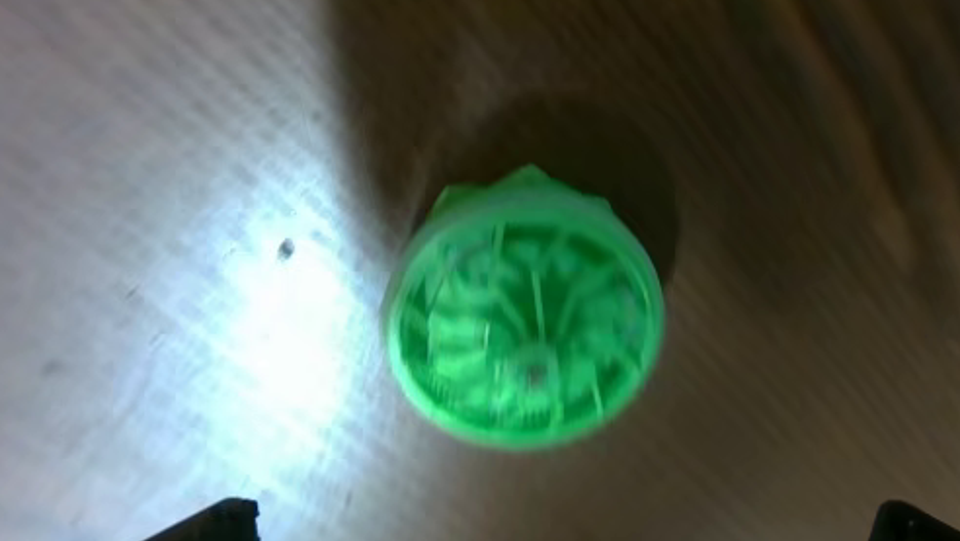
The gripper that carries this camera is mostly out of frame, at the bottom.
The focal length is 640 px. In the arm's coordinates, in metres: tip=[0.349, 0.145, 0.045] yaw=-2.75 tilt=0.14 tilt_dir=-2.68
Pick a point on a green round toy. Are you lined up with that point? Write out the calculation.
Green round toy: at (521, 309)
Where the gripper would land: (528, 415)
Offset right in the picture ≈ -0.001 m
Offset up in the picture ≈ 0.023 m
Picture right, in the arm's axes = (cos(yaw), sin(yaw)) = (cos(-2.75), sin(-2.75)) = (-0.924, -0.382)
Picture up, in the arm's axes = (-sin(yaw), cos(yaw)) = (0.382, -0.924)
Move = offset right × picture right + offset up × picture up = -0.001 × (-0.924, -0.382) + 0.023 × (0.382, -0.924) = (0.010, -0.021) m
New position = tip + move = (0.349, 0.145) + (0.010, -0.021) = (0.359, 0.124) m
Distance to move = √(0.010² + (-0.021)²) = 0.023 m
Lined up (within 0.02 m)? 0.023 ≥ 0.02, so no
